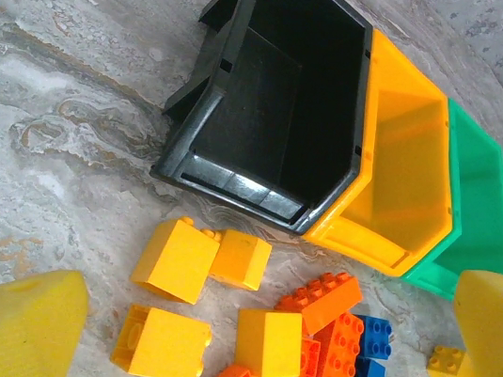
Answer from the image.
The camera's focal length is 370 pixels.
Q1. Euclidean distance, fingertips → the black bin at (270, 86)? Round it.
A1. roughly 0.25 m

